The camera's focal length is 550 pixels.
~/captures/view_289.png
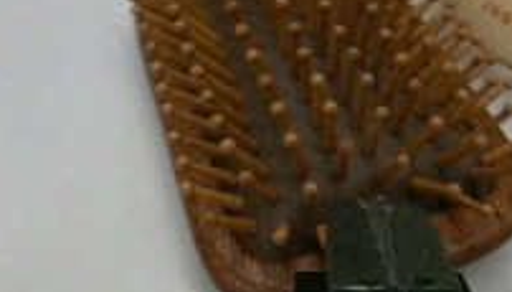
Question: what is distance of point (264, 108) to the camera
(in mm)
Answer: 136 mm.

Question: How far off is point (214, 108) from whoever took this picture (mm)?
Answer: 133 mm.

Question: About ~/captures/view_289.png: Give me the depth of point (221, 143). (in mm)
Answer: 116 mm.

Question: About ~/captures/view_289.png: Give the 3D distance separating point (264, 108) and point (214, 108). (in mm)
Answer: 12 mm.

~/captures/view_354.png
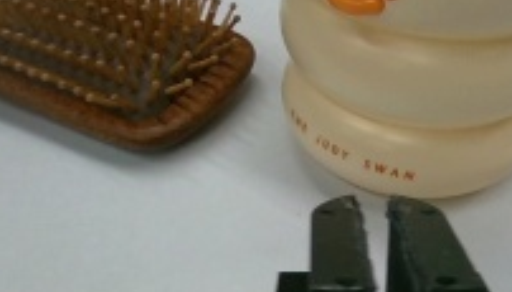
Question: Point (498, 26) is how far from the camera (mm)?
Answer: 147 mm.

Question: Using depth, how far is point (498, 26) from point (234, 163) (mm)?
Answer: 110 mm.

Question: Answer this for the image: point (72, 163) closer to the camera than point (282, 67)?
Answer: Yes.

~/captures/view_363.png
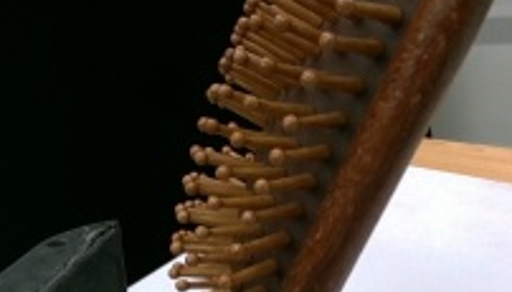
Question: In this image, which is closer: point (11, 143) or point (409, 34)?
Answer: Point (409, 34).

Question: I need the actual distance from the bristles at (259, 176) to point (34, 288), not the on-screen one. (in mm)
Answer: 55 mm.

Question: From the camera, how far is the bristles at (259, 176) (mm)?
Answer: 118 mm.

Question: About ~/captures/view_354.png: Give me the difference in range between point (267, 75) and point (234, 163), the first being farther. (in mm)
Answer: 45 mm.

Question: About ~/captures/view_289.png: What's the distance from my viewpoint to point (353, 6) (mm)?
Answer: 161 mm.

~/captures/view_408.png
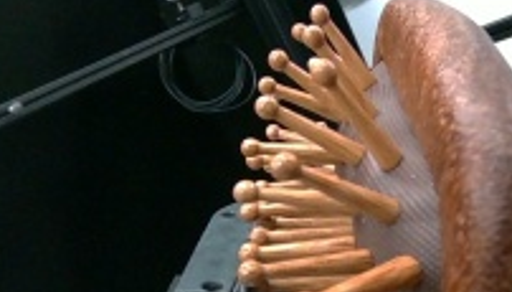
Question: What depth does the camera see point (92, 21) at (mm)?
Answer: 1410 mm.

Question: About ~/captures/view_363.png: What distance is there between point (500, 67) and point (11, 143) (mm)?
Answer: 1247 mm.

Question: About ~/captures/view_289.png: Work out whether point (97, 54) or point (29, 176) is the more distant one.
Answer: Point (97, 54).

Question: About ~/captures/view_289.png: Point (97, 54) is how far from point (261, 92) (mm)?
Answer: 70 mm.

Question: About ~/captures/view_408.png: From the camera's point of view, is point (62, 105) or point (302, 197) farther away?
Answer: Point (62, 105).

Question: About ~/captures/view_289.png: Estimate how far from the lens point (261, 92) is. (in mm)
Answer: 140 mm.

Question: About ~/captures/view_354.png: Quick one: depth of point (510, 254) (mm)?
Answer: 177 mm.

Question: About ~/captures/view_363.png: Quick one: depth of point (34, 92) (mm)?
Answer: 1238 mm.

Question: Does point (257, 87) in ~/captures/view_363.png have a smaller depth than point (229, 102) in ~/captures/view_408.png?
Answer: Yes.

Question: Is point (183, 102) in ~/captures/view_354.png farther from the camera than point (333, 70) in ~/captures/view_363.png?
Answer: Yes.

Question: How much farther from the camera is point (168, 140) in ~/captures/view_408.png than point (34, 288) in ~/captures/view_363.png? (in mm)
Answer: 1410 mm.

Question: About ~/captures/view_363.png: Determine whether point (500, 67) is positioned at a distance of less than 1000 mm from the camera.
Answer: No.

